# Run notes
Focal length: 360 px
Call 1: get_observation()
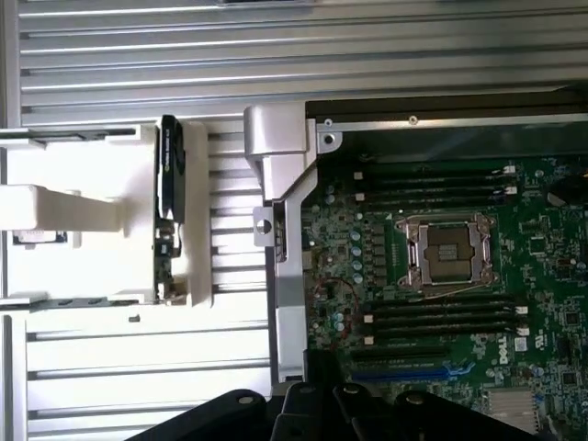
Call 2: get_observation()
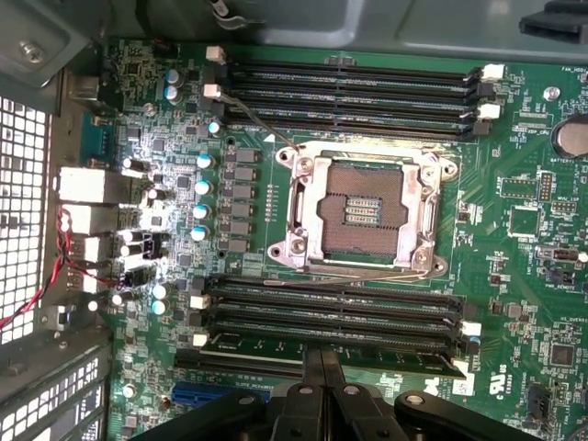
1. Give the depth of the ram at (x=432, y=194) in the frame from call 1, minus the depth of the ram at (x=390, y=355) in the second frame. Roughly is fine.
16 centimetres
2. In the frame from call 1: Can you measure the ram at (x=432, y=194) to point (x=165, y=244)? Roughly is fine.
26 centimetres
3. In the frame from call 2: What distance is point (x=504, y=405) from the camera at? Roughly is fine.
21 centimetres
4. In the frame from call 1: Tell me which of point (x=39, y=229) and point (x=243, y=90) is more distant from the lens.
point (x=243, y=90)
